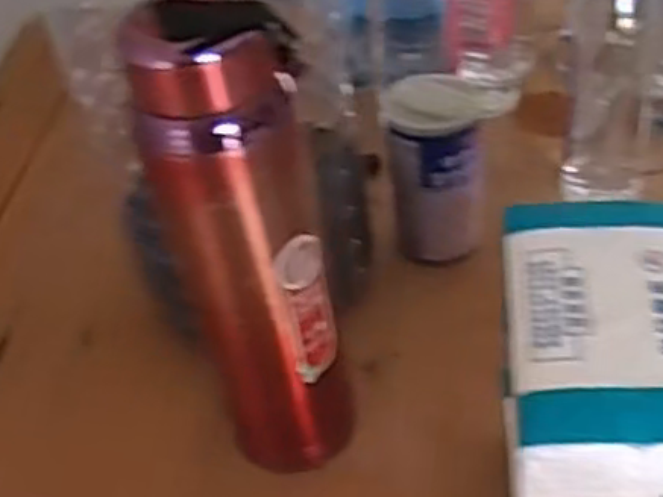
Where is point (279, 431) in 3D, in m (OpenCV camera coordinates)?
(-0.030, 0.110, 0.580)

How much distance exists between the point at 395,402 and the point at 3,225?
0.397 meters

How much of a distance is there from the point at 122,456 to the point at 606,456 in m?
0.357

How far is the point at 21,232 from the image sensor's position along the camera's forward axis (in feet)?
2.685

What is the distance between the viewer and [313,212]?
0.514 metres

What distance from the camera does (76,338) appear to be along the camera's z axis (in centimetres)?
71.2

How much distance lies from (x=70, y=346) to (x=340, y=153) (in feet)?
0.802

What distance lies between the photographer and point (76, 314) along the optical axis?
0.731 m

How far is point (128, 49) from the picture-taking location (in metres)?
0.435

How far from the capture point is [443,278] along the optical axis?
68.3 cm

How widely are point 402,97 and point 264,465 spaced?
26.0 cm

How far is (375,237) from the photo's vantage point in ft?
2.382

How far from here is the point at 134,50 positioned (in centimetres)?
43.5

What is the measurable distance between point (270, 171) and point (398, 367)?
0.693 feet

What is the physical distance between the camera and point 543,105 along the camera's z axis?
0.867 metres

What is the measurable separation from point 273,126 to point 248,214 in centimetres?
4.5

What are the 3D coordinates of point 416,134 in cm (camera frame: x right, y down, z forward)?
(5.8, -7.5, 64.8)

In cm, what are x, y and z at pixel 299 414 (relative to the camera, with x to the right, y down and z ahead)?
(-1.8, 9.9, 57.5)
